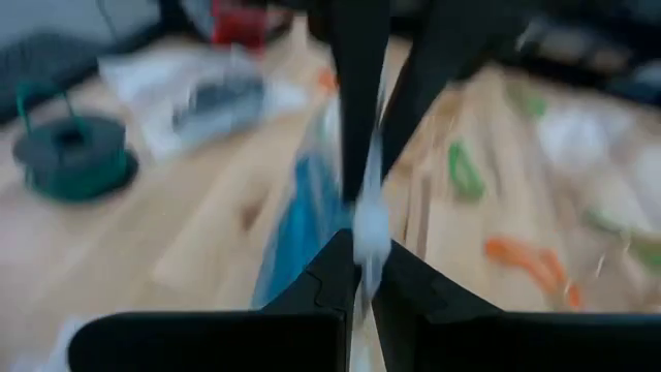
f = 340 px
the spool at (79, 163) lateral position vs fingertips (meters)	0.182 left
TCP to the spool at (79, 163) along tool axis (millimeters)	118
